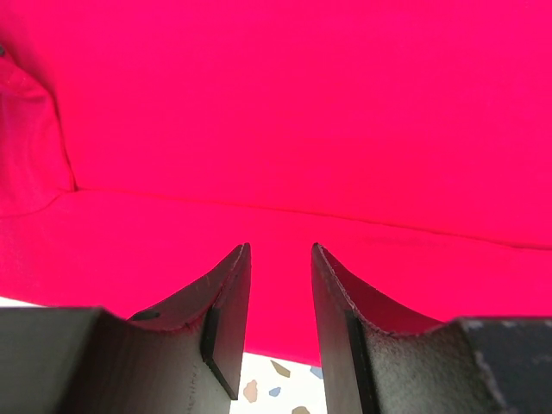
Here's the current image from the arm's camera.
Is the gap between the fingertips and the red cloth at <285, 125> smaller than 5 centimetres? -> No
